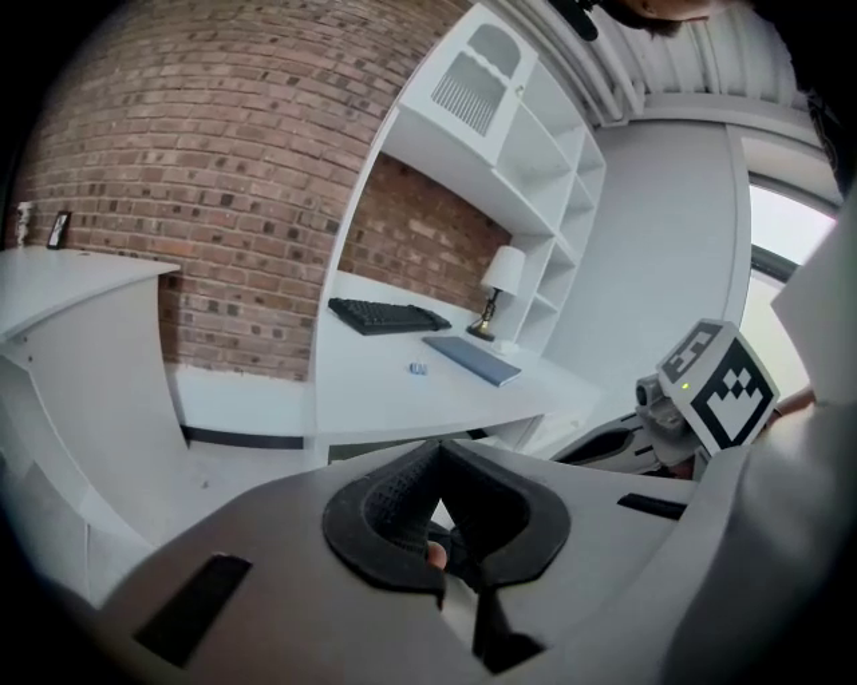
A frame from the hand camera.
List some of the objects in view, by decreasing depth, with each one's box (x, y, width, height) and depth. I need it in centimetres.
- white table lamp: [467, 246, 58, 95]; 72.8 cm
- blue-gray notebook: [422, 336, 99, 51]; 42.9 cm
- black keyboard: [328, 298, 123, 38]; 40.5 cm

